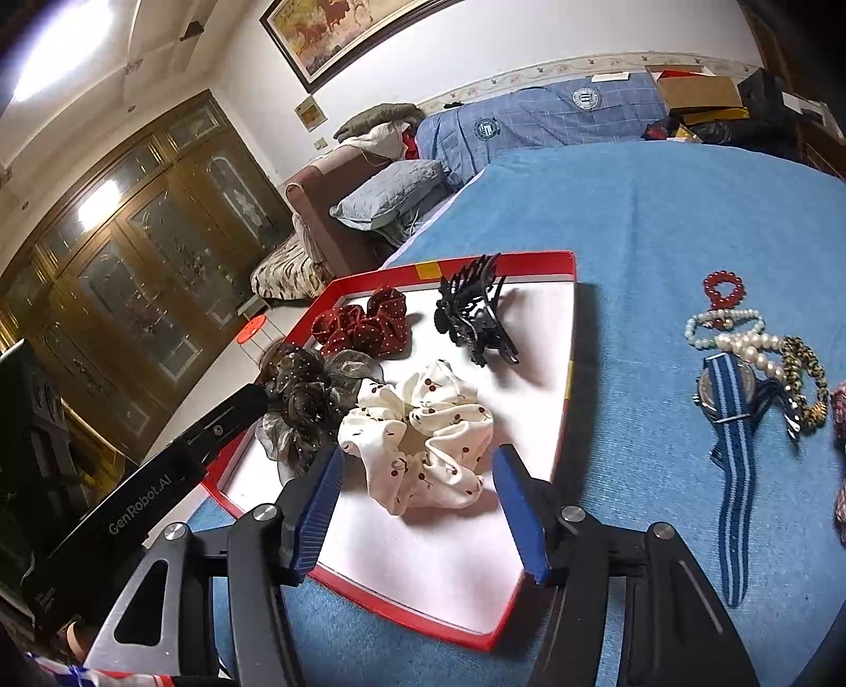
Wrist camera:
Input: If the photo were read like a map with north at the top, which of the cream scrunchie @ (439,475) or the red scrunchie @ (377,332) would be further south?
1. the cream scrunchie
2. the red scrunchie
Output: 1.
Input: Does the cream scrunchie @ (439,475) miss out on being the more distant of it and the red scrunchie @ (377,332) from the lens?
1. yes
2. no
Output: 1.
Input: If this photo were converted to a disparity image with closer points shown lighter, which would be darker, the red scrunchie @ (377,332) or the cream scrunchie @ (439,475)?
1. the cream scrunchie
2. the red scrunchie
Output: 2.
